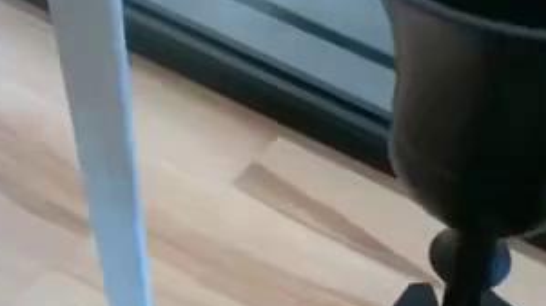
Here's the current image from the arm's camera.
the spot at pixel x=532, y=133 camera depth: 2.7 inches
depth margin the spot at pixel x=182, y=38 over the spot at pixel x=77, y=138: 7.0 inches
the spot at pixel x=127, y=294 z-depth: 6.5 inches
